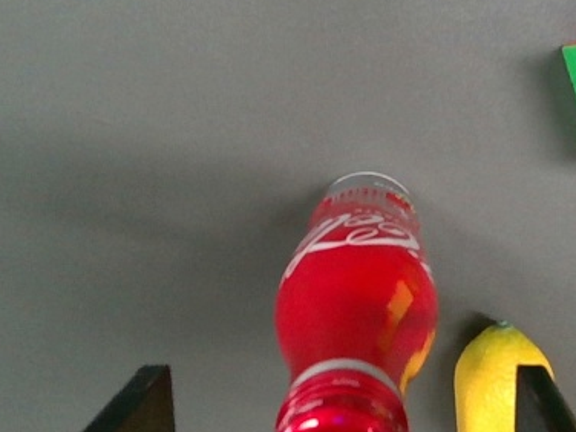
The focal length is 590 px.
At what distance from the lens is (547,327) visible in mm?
291

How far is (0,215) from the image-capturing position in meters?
0.316

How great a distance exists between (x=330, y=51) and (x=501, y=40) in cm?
8.1

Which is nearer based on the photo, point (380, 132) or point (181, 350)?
point (380, 132)

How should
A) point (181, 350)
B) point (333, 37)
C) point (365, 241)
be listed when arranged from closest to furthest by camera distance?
1. point (365, 241)
2. point (333, 37)
3. point (181, 350)

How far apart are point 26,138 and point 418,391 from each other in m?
0.234

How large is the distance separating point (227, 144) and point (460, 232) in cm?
12.2

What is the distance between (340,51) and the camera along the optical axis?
273 mm

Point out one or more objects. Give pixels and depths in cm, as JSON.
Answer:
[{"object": "coke bottle", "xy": [345, 376], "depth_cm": 12.2}]

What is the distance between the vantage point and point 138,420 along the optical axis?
5.11 inches

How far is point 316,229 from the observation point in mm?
207

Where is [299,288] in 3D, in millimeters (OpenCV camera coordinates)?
(4, 20, 168)

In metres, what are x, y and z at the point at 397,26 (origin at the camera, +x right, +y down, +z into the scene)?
(0.051, -0.089, 0.267)

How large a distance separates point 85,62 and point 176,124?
52 mm

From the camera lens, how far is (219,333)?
316mm

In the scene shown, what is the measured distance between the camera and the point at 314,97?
28.0cm

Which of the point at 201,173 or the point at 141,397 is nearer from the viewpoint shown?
the point at 141,397

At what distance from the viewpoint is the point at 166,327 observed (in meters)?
0.319
